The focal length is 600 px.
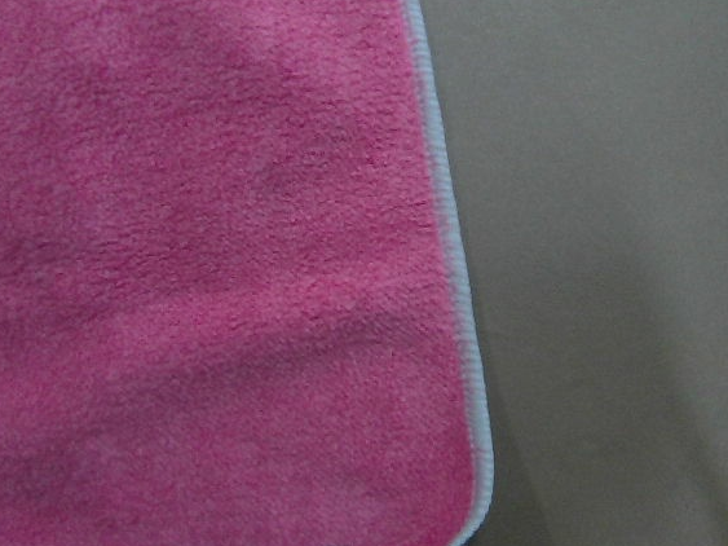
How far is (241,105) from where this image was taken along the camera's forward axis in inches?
7.33

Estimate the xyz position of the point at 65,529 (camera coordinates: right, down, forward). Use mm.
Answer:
(-90, 77, 182)

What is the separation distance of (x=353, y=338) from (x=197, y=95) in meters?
0.091

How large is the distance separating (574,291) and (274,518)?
0.363 feet

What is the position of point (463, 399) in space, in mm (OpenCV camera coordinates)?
(29, 37, 175)

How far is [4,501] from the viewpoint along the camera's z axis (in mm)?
184

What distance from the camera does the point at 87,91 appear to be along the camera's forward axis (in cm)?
19.2

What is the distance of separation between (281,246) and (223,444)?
0.202 feet

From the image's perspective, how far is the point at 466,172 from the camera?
0.597 ft

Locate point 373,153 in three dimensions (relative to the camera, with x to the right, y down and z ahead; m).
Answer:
(0.003, -0.037, 0.182)

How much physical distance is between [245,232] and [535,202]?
0.292ft

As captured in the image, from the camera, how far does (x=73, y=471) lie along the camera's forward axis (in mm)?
183

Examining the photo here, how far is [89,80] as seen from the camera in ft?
0.629

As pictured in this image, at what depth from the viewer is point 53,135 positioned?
0.628ft

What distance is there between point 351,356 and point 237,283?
4.1 centimetres

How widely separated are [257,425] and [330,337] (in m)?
0.034

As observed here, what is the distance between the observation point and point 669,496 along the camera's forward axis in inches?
6.74

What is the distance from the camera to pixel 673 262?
6.91 inches
